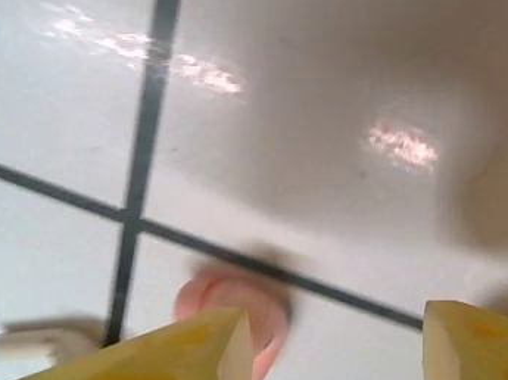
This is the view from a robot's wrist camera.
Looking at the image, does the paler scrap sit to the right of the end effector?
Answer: No
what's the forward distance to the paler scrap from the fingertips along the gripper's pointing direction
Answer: That'd be 0.029 m.
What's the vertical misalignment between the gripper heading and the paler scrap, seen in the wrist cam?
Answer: Go 0.034 m down.
